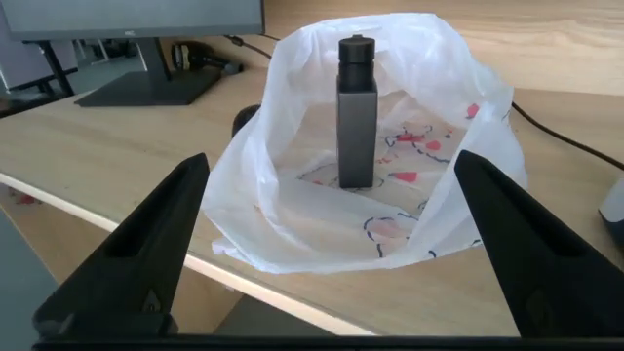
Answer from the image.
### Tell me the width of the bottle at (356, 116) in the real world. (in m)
Close to 0.034 m.

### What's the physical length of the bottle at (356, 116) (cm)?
Probably 14.2 cm.

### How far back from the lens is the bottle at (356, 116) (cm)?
I'd estimate 28.0 cm.

